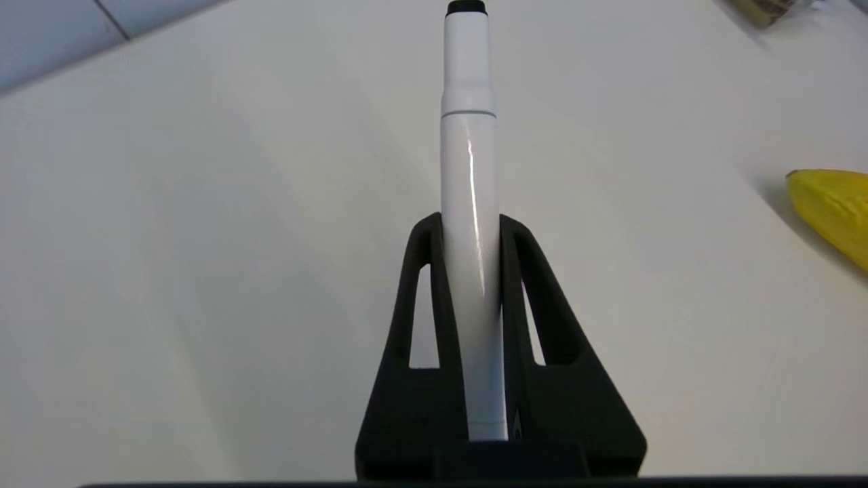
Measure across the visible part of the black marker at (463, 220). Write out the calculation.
Real span ~ 1.5 cm
Edge pixels: (442, 221), (499, 219)
Apparent span = sqrt((499 - 442)**2 + (221 - 219)**2) = 57 px
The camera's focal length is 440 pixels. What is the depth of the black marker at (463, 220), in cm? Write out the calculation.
Distance from the camera = focal length * real span / apparent span = 440 * 1.5 / 57 = 11.6 cm
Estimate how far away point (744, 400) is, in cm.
20.5
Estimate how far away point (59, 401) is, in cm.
18.8
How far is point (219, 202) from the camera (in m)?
0.222
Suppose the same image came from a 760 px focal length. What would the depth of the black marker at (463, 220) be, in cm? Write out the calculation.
Distance from the camera = focal length * real span / apparent span = 760 * 1.5 / 57 = 20.0 cm
